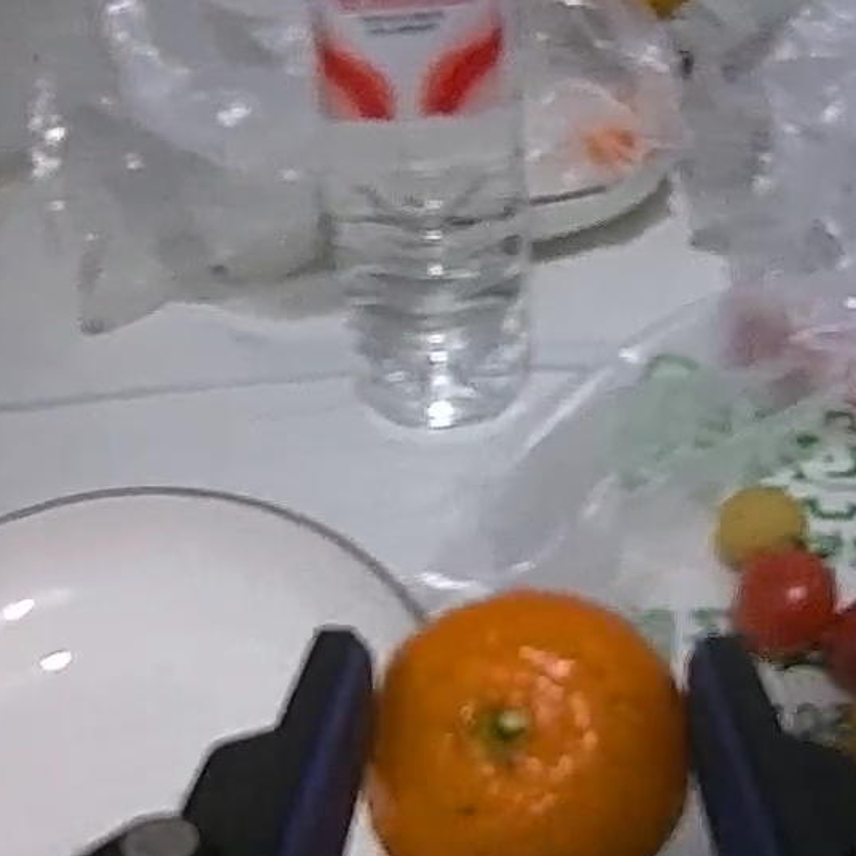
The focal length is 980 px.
> Is it wrong to say that the orange located at column 525, row 757 sits left of the tomato located at column 789, row 593 from the camera's point of view?
A. no
B. yes
A.
> Which direction, as seen by the camera, would carry the tomato located at column 789, row 593 toward the orange located at column 525, row 757 rather than away from it: left or right?
A. right
B. left
B.
> Suppose the image were accidentally flipped left-to-right. On which side of centre would the white plate located at column 47, row 679 then be, left or right?
A. left
B. right
B.
